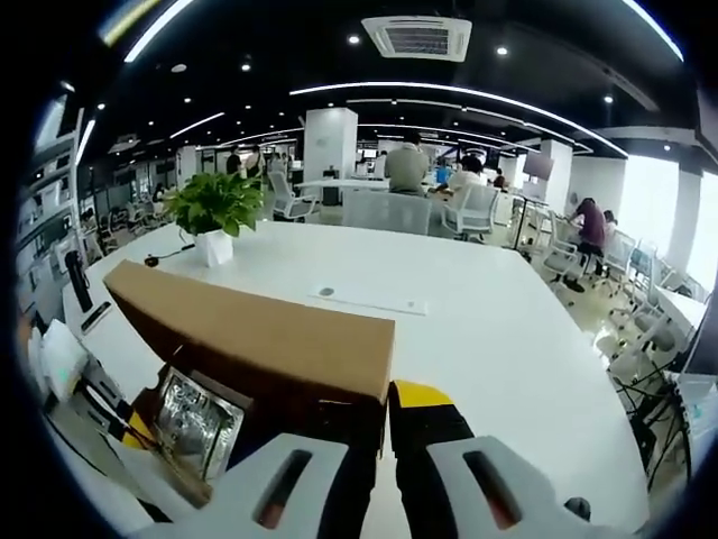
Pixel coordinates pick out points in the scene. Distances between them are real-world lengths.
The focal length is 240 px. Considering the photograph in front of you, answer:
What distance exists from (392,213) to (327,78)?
3.976m

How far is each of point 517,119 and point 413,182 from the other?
3967mm

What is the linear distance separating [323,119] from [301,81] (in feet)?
4.364

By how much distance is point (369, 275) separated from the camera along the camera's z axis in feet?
2.263

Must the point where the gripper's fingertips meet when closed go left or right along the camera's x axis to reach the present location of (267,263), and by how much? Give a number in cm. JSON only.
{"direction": "left", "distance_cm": 37.6}

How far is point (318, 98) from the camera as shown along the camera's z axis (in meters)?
4.091

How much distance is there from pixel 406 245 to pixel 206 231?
0.747 meters

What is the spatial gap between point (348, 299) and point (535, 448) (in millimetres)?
506

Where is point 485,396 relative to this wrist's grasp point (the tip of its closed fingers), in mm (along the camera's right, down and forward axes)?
(166, 145, 196)

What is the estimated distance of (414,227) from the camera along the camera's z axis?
129.5cm

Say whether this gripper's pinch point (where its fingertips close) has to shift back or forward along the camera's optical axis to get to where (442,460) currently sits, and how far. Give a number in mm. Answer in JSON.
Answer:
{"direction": "back", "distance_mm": 77}

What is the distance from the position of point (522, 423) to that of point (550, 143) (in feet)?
20.471

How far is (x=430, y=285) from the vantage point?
0.657 m

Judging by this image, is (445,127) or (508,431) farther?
(445,127)

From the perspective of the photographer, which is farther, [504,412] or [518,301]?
[518,301]

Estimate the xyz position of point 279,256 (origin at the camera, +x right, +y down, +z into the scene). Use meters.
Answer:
(-0.342, -0.065, 0.780)

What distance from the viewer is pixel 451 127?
513.7 centimetres

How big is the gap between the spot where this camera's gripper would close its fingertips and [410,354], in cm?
30.5

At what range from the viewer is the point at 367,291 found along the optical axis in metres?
0.608

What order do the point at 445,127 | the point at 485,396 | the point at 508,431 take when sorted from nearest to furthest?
the point at 508,431 < the point at 485,396 < the point at 445,127

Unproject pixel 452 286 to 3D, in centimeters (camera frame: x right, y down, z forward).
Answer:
(21.5, 3.4, 65.5)

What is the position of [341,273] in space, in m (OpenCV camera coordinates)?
(-0.105, -0.005, 0.691)

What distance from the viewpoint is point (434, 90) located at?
11.943ft

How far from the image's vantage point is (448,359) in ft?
1.328

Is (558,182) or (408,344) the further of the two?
(558,182)

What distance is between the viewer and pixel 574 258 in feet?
6.674

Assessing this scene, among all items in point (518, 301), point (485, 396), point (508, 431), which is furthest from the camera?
point (518, 301)
